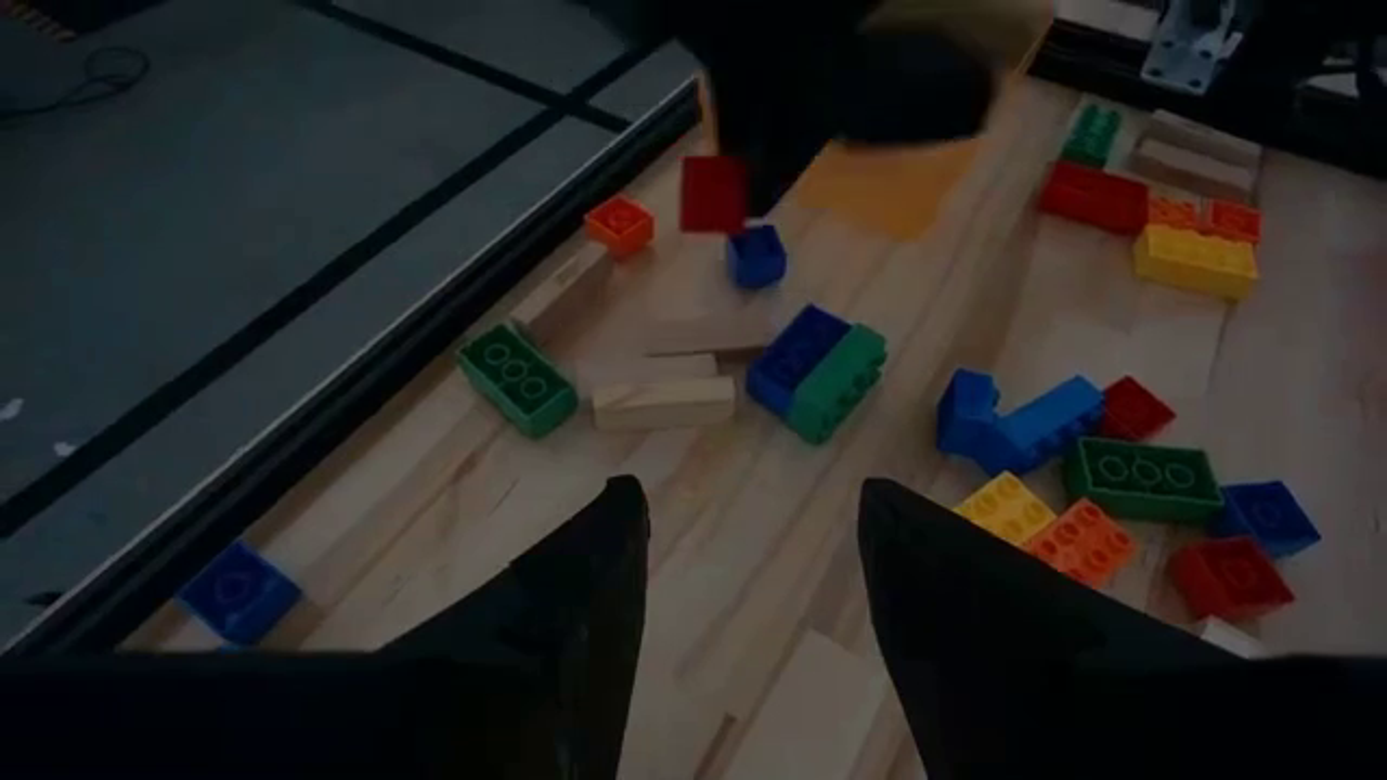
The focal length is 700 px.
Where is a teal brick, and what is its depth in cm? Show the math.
Location: (846, 375)
Edge pixels: (796, 433), (878, 335)
Size in the image = √((878 - 796)² + (433 - 335)²) = 128 px
Physical size ≈ 7.0 cm
Depth = focal length × physical size / size in the image = 700 × 7.0 / 128 = 38.3 cm
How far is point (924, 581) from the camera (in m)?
0.084
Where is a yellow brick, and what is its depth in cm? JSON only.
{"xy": [1004, 508], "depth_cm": 33.2}
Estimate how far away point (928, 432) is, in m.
0.381
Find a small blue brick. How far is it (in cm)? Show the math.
Location: (239, 594)
Edge pixels: (208, 563), (272, 627)
Size in the image = √((272 - 208)² + (627 - 563)²) = 91 px
Physical size ≈ 3.9 cm
Depth = focal length × physical size / size in the image = 700 × 3.9 / 91 = 30.0 cm
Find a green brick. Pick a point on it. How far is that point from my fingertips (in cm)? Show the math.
Where the fingertips would meet: pixel (763, 518), depth ≈ 11.0 cm
Green brick: pixel (512, 375), depth ≈ 38.1 cm
Ahead = object depth - fingertip depth = 38.1 - 11.0 = 27.1 cm
Right of the fingertips ≈ -11.1 cm
Down from the fingertips ≈ -3.0 cm
Distance = √(ahead² + right² + down²) = √(27.1² + (-11.1)² + (-3.0)²) = 29.4 cm
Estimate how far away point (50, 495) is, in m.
1.258
